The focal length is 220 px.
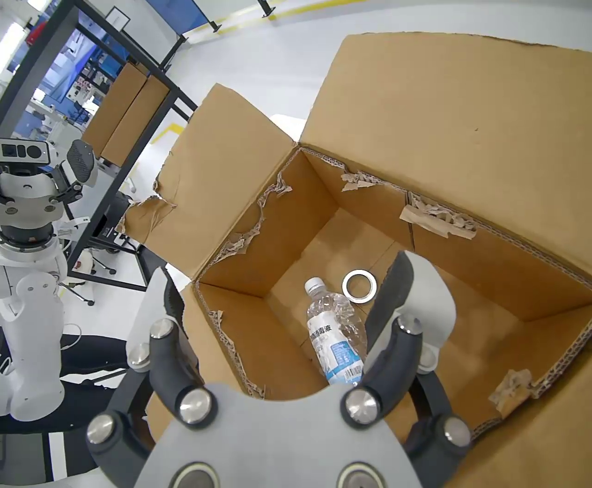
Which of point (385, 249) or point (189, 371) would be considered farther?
point (385, 249)

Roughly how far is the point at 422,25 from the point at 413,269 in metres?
1.846

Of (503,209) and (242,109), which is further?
(242,109)

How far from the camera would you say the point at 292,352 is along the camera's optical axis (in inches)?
12.45

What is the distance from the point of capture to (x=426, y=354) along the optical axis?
0.247 feet

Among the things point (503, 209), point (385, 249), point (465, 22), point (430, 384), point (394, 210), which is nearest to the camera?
point (430, 384)

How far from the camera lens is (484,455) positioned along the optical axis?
12.0cm

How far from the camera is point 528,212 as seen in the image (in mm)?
131

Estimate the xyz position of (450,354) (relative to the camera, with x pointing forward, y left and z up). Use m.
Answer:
(0.257, -0.189, -0.132)

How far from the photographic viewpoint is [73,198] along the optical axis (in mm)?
279

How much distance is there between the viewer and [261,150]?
280 mm

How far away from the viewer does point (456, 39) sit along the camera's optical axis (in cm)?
16.5

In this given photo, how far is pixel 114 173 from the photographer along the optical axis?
71.1cm

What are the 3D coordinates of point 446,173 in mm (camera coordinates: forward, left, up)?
(164, -118, 53)

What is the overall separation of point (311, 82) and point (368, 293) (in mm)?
1685

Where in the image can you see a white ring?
[360,286]

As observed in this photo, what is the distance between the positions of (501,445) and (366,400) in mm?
143

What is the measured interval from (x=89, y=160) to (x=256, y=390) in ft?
1.088
